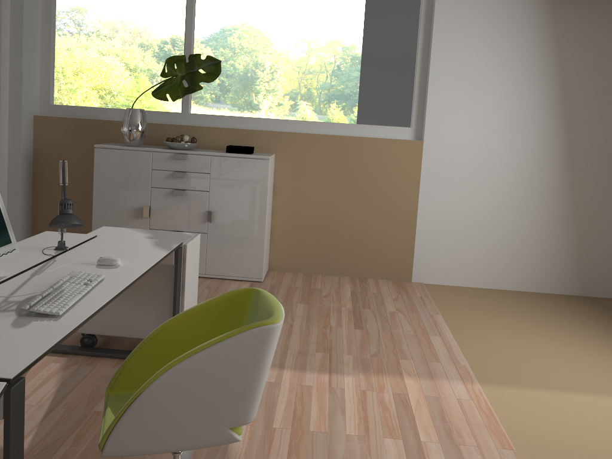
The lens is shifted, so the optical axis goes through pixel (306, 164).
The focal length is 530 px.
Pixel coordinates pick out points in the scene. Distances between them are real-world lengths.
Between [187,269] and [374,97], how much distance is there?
2.54 meters

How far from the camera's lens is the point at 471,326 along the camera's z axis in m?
3.86

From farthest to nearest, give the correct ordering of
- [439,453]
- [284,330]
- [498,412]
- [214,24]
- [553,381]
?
[214,24] > [284,330] > [553,381] > [498,412] > [439,453]

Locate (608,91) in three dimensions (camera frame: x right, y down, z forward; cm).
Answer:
(266, -64, 462)

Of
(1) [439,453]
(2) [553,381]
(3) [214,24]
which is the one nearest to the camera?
(1) [439,453]

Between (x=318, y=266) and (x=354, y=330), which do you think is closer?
(x=354, y=330)

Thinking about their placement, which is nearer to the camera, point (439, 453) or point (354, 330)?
point (439, 453)

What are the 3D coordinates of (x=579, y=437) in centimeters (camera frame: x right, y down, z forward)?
(131, 131, 252)

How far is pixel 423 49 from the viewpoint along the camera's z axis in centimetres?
476

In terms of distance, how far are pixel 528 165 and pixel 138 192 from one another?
11.3 feet

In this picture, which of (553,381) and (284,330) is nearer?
(553,381)

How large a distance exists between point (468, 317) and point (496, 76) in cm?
209

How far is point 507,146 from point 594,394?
227 centimetres

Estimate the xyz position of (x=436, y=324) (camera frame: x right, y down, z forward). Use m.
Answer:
(0.95, 1.17, 3.84)

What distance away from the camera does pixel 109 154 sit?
14.8 ft

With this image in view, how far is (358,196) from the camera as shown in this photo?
482cm

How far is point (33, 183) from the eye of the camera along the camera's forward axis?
497 cm

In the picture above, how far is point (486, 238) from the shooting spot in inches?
188

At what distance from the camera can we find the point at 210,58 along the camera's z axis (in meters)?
4.60

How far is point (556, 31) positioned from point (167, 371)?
438 centimetres

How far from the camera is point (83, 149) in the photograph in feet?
16.1

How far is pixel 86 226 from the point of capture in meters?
4.97

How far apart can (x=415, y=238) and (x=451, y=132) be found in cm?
101
